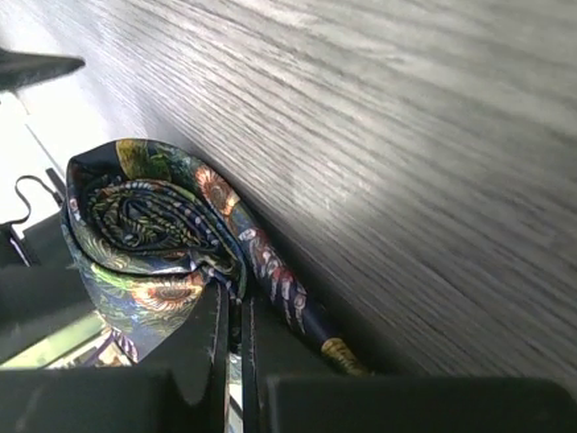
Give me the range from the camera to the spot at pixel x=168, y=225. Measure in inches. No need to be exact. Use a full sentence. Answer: In this image, the depth of the spot at pixel x=168, y=225 is roughly 6 in.
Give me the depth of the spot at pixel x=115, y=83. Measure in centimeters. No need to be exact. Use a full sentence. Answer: From the lens, the spot at pixel x=115, y=83 is about 18 cm away.
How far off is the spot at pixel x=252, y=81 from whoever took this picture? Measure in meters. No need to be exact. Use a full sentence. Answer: From the viewpoint of this photo, the spot at pixel x=252, y=81 is 0.10 m away.
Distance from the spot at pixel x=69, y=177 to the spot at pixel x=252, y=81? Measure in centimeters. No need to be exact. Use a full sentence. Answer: A string stretched from the spot at pixel x=252, y=81 to the spot at pixel x=69, y=177 would measure 8 cm.
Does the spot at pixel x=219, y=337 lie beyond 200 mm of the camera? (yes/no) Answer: No.
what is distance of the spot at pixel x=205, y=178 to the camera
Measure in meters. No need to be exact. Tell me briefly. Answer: The spot at pixel x=205, y=178 sits 0.14 m from the camera.
